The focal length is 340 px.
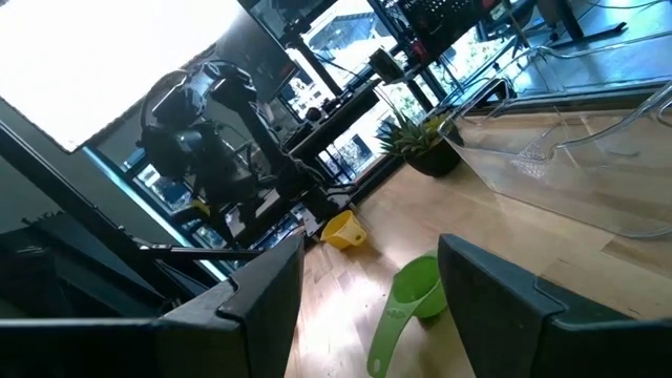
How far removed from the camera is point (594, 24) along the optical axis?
2.70 m

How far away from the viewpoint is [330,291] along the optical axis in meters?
0.54

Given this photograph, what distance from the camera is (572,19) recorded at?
2.76 meters

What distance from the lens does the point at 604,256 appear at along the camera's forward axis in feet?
0.90

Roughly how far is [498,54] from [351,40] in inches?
55.40

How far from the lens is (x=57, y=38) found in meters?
1.49

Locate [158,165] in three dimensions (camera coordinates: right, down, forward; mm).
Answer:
(-259, -35, 475)

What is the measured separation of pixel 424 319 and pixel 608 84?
0.37 metres

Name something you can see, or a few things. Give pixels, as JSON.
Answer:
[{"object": "green cup", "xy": [415, 294]}]

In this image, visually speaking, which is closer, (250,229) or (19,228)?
(250,229)

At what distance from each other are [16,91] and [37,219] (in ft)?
3.70

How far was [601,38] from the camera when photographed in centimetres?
256.7

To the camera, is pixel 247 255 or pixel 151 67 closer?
pixel 247 255

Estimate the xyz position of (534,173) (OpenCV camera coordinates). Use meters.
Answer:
(0.178, -0.015, 0.313)

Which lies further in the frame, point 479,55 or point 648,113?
point 479,55

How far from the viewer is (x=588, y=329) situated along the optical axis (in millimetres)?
52

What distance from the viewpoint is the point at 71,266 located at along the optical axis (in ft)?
8.29

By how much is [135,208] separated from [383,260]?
3.31 metres
